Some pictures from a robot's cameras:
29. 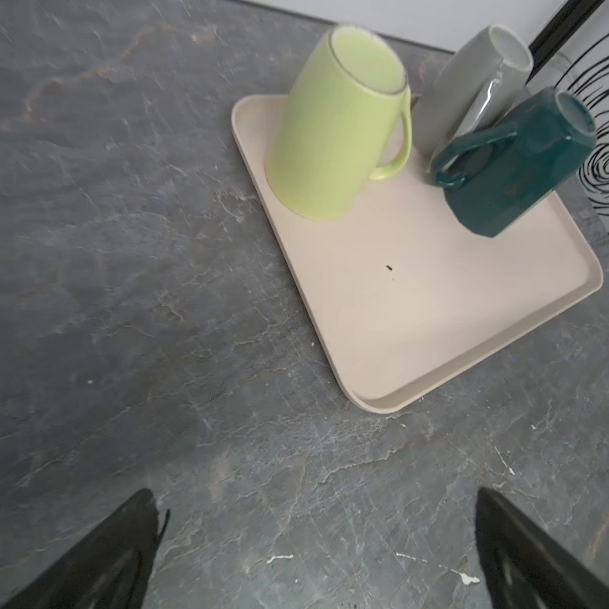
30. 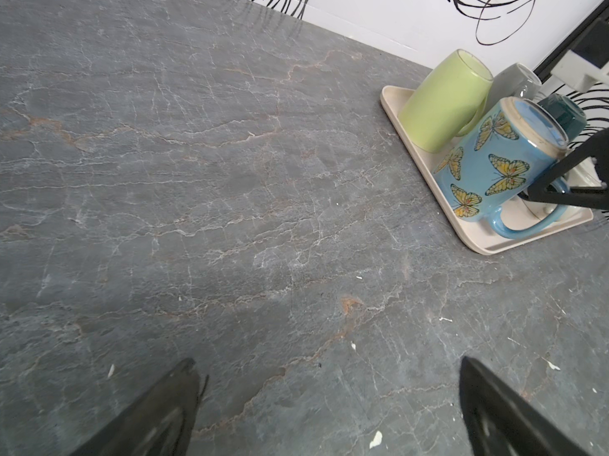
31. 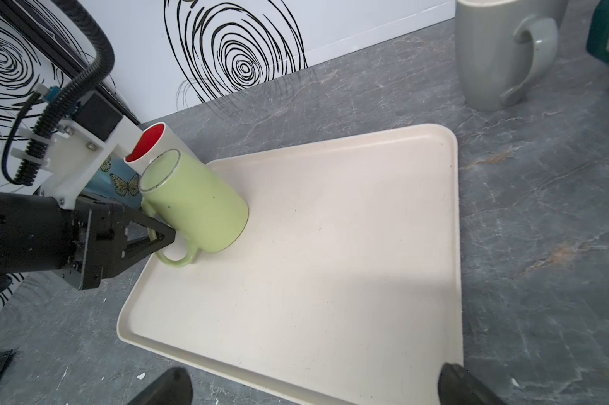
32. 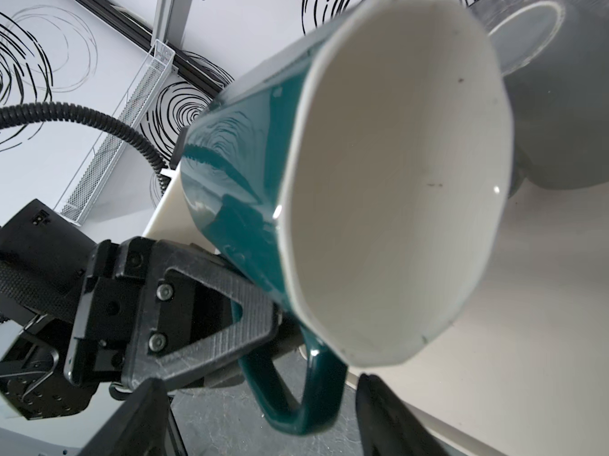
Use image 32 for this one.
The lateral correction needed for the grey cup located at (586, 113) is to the right.
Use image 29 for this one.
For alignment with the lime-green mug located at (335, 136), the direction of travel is right.
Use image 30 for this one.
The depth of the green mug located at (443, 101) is 0.348 meters.
